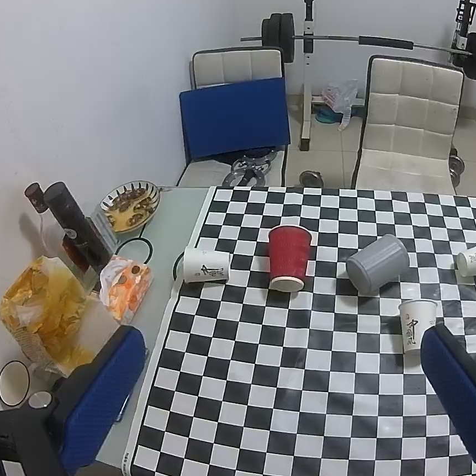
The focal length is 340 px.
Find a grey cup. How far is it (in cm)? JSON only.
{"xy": [375, 266], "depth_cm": 60.8}
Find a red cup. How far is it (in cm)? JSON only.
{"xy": [289, 241], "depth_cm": 65.9}
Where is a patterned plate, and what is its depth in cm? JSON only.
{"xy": [127, 218], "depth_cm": 80.6}
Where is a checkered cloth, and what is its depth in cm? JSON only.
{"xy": [274, 398], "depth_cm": 52.8}
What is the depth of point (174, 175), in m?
1.333
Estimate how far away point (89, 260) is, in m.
0.641
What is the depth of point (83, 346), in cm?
48.2
